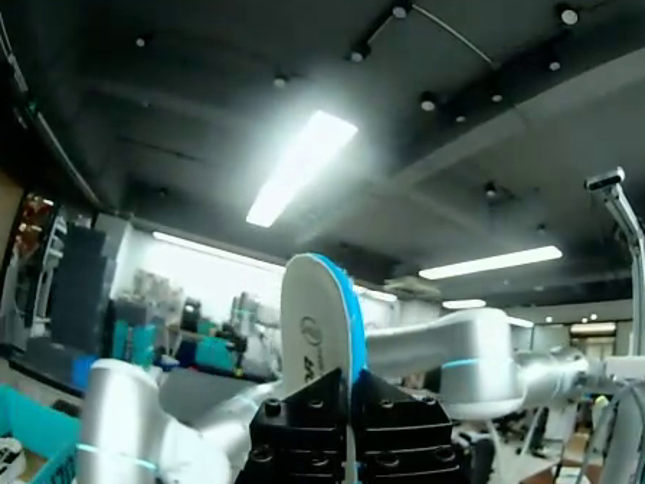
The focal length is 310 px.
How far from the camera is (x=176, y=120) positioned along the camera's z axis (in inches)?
118.19

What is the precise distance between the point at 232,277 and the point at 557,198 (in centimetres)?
519.2

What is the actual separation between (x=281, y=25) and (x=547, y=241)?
4278 millimetres

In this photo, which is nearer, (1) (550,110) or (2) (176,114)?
(1) (550,110)

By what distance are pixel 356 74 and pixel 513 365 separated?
2395 millimetres

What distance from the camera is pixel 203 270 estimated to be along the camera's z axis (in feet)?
17.313

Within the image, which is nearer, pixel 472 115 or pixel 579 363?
pixel 579 363

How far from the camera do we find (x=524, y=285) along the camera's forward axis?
447.8 cm

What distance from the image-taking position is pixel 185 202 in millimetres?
4919

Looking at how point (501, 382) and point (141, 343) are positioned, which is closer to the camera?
point (501, 382)

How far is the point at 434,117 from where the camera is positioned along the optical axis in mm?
2400

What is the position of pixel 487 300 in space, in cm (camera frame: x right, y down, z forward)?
(308.4, 106.6, 504.2)

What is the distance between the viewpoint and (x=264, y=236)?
524.1cm

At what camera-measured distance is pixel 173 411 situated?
1.116 metres

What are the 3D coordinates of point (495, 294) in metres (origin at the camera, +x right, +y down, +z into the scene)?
(3.230, 0.947, 4.967)

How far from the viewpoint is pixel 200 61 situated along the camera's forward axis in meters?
2.288

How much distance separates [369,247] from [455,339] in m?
4.568
